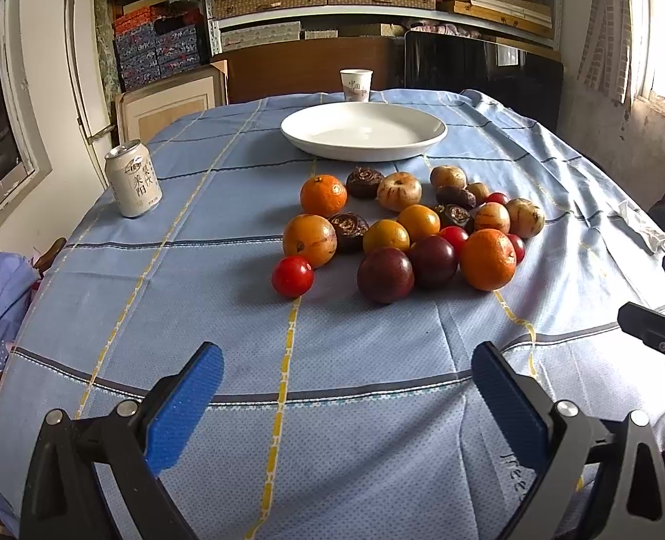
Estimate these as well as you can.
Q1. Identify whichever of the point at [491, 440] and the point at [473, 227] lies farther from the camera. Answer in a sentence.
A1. The point at [473, 227] lies farther out.

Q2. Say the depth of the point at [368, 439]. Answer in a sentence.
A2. It's 13.4 cm away.

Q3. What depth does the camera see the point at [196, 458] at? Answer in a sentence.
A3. I'd estimate 12.9 cm.

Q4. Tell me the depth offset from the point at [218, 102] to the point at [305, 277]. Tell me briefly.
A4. Estimated -99.3 cm.

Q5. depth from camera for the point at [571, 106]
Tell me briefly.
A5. 111.5 cm or so.

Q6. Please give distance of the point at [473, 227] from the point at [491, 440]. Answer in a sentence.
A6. That's roughly 19.7 cm.

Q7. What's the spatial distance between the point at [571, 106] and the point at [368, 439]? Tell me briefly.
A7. Roughly 193.6 cm.

